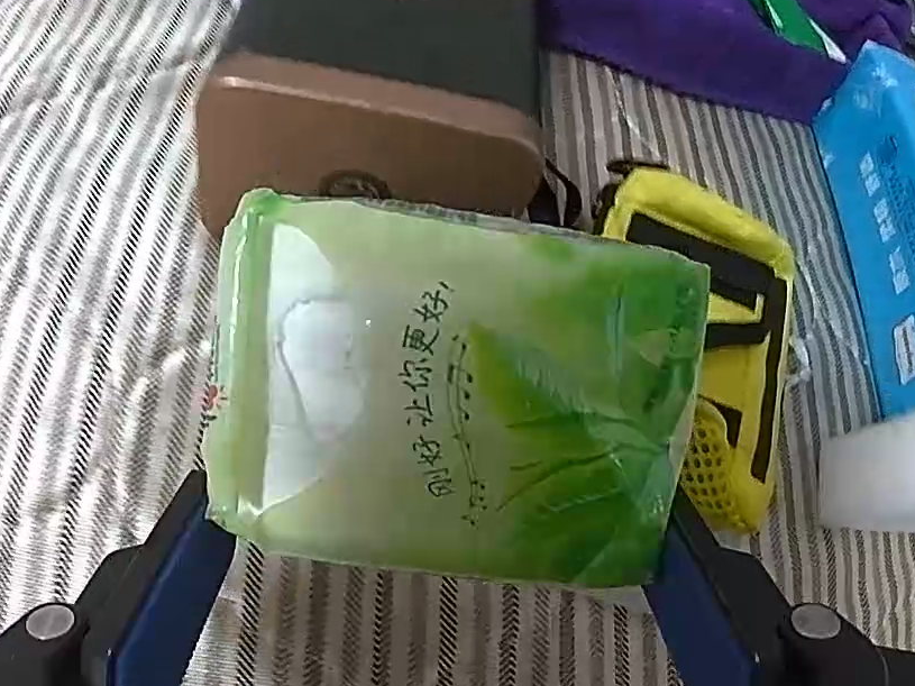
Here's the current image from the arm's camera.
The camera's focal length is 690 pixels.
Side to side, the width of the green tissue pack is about 2.7 inches.
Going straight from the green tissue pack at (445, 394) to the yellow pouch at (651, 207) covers 5.4 inches.
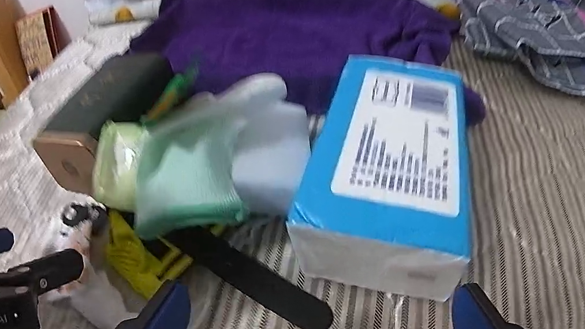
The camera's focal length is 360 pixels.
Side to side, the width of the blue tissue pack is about 3.4 inches.
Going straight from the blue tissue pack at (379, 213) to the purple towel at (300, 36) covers 11.7 inches.
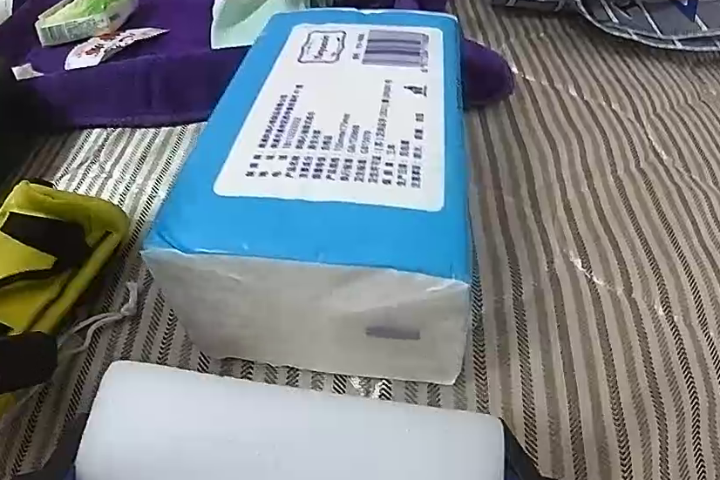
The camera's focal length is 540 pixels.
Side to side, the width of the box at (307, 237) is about 3.3 inches.
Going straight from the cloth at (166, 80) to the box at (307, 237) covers 7.0 inches.
